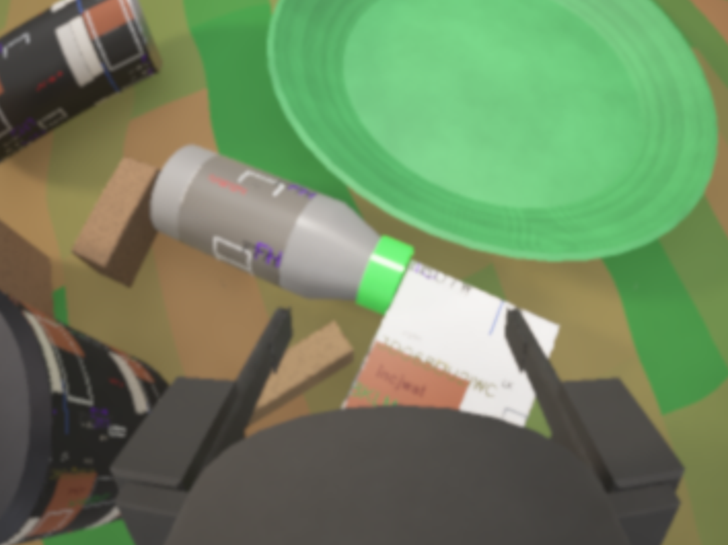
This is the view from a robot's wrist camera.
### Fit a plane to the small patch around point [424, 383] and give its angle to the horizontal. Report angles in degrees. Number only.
0

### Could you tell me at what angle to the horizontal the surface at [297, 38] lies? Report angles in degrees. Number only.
39

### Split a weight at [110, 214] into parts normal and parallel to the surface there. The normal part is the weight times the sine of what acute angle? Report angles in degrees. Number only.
90

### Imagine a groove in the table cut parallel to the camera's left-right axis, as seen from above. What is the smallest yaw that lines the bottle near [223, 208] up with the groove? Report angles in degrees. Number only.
23

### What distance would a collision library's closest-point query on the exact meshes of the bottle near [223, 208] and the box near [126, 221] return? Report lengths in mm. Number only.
10

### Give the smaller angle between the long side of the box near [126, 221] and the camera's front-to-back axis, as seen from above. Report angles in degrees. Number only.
17

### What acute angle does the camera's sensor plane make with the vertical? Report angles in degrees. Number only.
70

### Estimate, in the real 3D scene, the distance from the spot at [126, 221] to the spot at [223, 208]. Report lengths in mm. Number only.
50

